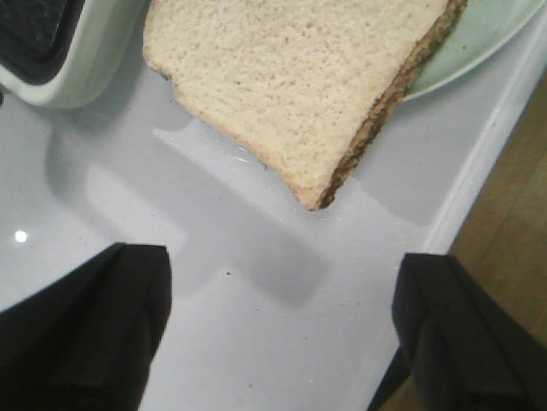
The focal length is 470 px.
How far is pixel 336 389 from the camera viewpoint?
0.238 metres

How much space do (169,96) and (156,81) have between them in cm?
1.5

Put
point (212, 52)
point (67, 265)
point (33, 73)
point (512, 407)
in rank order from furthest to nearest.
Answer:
point (67, 265), point (33, 73), point (212, 52), point (512, 407)

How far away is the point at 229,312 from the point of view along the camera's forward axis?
0.885ft

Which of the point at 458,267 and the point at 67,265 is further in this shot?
the point at 67,265

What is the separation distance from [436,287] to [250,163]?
0.174 metres

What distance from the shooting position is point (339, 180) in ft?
0.636

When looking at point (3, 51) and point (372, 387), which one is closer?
point (372, 387)

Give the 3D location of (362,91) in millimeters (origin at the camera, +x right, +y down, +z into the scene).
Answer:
(35, -46, 185)

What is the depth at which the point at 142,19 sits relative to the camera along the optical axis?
0.282 meters

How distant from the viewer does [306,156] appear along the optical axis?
0.196 m

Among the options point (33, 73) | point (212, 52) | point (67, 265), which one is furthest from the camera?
point (67, 265)

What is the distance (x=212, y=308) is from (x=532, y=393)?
0.220 meters

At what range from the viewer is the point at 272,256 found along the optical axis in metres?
0.254

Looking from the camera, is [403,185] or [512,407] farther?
[403,185]

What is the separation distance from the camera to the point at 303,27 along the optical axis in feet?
0.669

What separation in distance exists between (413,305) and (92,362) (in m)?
0.061

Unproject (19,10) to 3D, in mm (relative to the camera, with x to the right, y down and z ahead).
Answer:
(-144, -111, 268)

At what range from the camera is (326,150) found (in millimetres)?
191

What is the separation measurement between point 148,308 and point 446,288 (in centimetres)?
6.0

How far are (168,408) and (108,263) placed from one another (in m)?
0.224

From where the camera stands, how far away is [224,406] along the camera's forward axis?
27.4 centimetres

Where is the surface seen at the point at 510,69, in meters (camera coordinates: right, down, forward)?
(0.097, -0.056, 0.190)
